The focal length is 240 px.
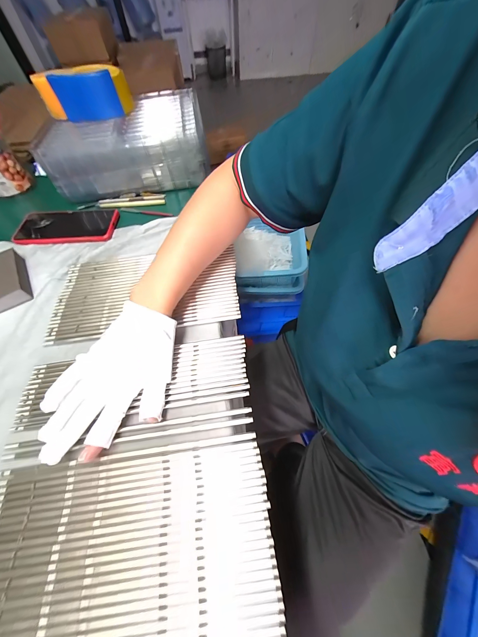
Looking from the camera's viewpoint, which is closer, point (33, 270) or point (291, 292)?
point (33, 270)

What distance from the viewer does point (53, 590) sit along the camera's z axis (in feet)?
0.623

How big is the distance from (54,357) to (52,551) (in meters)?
0.189

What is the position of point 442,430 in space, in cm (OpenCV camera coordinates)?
(13.7, 7.6, 16.4)

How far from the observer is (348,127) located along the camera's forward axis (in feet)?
0.593

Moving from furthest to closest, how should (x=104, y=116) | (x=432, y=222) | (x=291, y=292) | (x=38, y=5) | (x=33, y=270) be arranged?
(x=38, y=5) > (x=291, y=292) > (x=104, y=116) > (x=33, y=270) > (x=432, y=222)

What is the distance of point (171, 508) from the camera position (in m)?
0.215

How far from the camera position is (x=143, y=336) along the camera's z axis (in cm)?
26.6

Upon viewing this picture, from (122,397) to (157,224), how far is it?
285 mm

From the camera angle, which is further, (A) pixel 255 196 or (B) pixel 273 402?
(B) pixel 273 402

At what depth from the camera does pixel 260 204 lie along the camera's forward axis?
0.285 meters

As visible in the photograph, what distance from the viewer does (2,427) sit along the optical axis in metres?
0.256

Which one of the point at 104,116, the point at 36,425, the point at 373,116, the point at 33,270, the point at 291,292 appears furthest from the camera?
the point at 291,292

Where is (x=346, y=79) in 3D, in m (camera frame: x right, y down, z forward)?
(0.079, -0.176, 0.178)

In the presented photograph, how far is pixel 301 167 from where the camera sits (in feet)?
0.746

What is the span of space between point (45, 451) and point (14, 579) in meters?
0.090

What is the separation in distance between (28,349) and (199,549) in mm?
294

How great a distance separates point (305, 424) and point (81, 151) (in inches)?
23.48

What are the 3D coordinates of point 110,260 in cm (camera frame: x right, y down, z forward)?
(-19.9, -9.1, 37.6)

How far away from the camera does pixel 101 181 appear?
436 mm

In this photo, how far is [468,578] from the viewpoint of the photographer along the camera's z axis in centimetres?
58.3

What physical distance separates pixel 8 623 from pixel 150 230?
0.436 m

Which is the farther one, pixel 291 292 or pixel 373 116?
pixel 291 292
